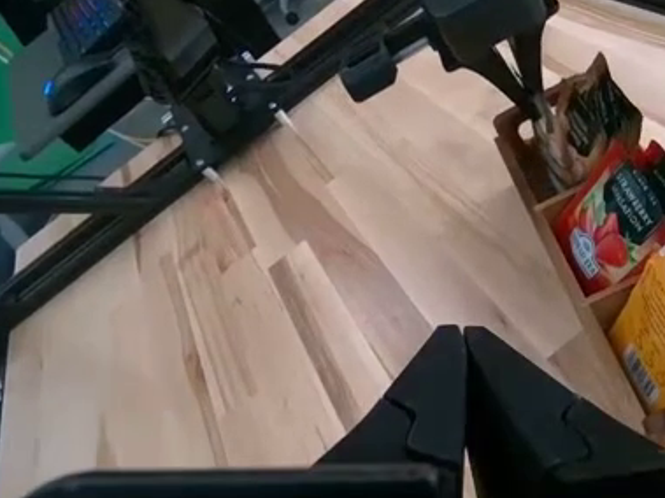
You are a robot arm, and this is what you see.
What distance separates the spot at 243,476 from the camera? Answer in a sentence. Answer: By my estimate, the spot at 243,476 is 3.6 centimeters from the camera.
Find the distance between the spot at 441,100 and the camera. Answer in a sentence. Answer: The distance between the lens and the spot at 441,100 is 54.6 centimeters.
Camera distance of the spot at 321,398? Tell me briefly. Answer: The spot at 321,398 sits 41.0 centimeters from the camera.
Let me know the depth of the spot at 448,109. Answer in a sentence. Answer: The photo places the spot at 448,109 at a depth of 53.0 centimeters.
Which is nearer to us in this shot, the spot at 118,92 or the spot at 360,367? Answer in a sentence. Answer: Comparing the spot at 118,92 and the spot at 360,367, the smaller distance from the camera belongs to the spot at 360,367.
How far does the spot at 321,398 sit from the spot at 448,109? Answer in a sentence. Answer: The distance of the spot at 448,109 from the spot at 321,398 is about 29.1 centimeters.
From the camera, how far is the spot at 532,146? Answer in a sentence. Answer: The z-distance from the camera to the spot at 532,146 is 38.3 centimeters.
